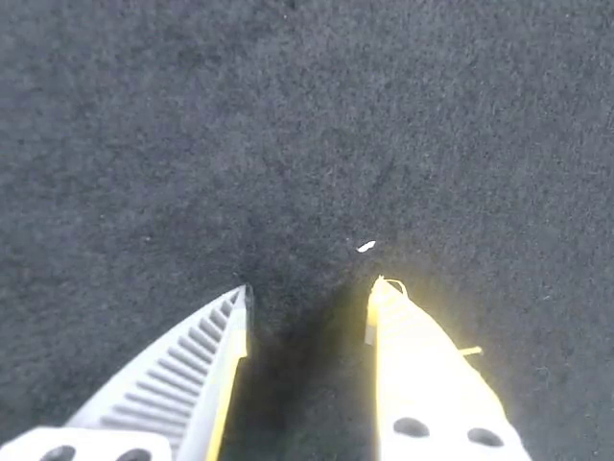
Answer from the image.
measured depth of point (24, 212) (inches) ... 5.2
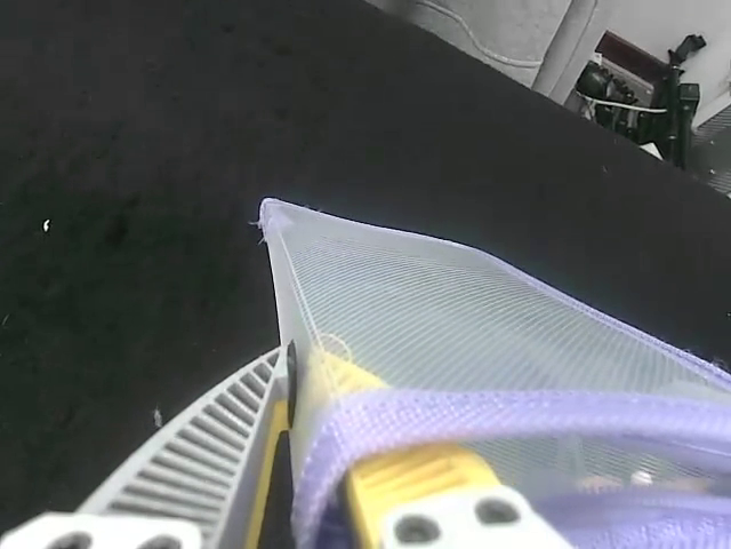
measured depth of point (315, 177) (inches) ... 12.4
